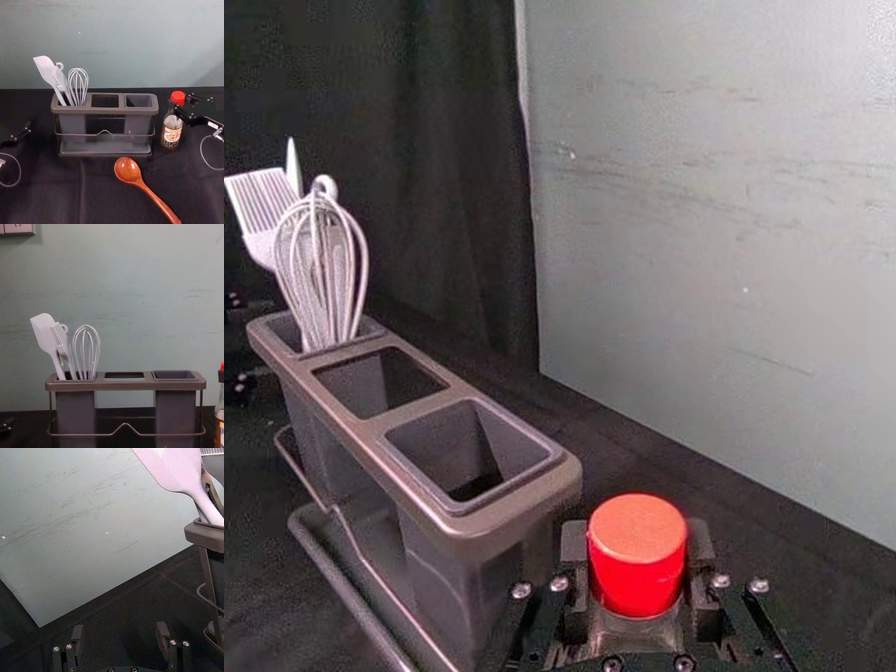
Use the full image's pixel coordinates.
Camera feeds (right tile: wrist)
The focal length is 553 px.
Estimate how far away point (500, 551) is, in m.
0.188
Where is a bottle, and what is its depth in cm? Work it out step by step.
Position in the image: (639, 551)
Edges: (591, 576), (681, 579)
Size in the image = √((681 - 591)² + (579 - 576)²) = 90 px
Real size ≈ 2.3 cm
Depth = focal length · real size / size in the image = 553 · 2.3 / 90 = 14.1 cm
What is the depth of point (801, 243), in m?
0.665
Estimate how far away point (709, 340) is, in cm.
80.4
